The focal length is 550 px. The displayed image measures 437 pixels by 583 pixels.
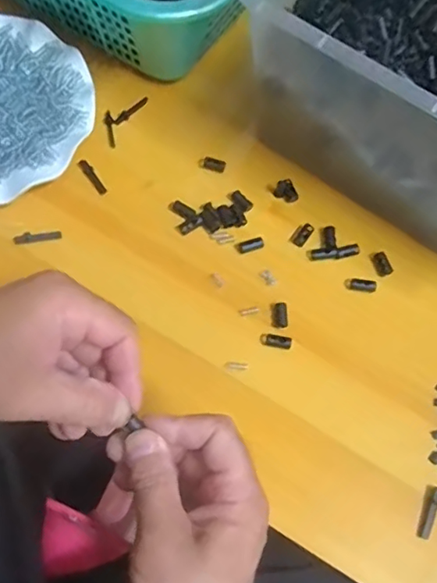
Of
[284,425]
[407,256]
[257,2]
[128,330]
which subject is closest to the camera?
[128,330]

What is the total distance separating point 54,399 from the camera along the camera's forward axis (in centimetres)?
25.7

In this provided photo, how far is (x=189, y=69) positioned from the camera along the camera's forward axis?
498 millimetres

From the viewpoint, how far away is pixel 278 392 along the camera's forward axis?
39.9 centimetres

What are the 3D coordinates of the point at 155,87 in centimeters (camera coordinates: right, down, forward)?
(-5.5, -17.8, 49.5)

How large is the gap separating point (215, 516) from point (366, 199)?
282mm

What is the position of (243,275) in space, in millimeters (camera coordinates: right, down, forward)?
(20, -12, 432)

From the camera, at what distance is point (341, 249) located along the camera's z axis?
44.2 cm

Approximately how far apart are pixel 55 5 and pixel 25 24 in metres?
0.032

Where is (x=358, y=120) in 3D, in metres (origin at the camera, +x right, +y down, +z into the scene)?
(0.112, -0.136, 0.460)

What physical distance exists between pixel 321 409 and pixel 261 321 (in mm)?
78

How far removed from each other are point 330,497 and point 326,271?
0.556ft

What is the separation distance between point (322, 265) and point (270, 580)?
0.237 meters

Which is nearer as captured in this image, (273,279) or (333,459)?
(333,459)

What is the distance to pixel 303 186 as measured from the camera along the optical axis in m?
0.465

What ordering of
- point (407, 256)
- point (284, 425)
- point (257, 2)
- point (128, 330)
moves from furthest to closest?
point (407, 256) → point (284, 425) → point (257, 2) → point (128, 330)

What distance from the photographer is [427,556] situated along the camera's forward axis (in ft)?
1.178

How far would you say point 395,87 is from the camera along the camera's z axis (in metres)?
0.333

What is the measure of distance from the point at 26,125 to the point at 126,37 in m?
0.108

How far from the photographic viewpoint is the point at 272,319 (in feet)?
1.369

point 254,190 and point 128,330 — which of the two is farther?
point 254,190

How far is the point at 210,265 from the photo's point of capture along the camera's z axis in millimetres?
434

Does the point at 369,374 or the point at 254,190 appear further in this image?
the point at 254,190
